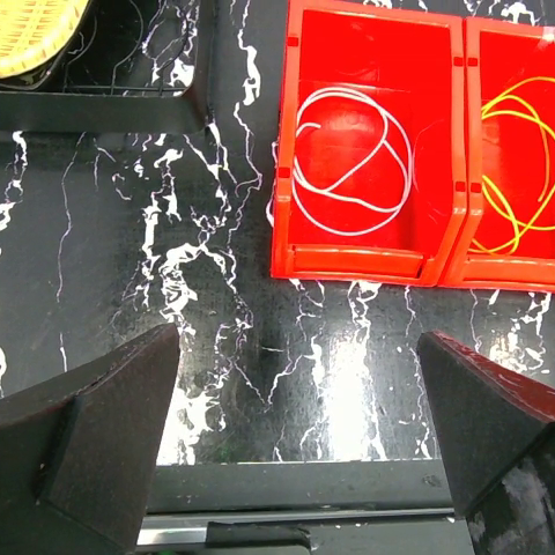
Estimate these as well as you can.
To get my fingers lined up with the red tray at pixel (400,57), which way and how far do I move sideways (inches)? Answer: Right: 2.7 in.
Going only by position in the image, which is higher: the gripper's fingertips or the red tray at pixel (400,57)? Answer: The red tray at pixel (400,57).
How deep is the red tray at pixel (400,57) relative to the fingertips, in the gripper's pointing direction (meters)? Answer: 0.257 m.
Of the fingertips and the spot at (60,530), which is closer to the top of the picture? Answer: The fingertips.
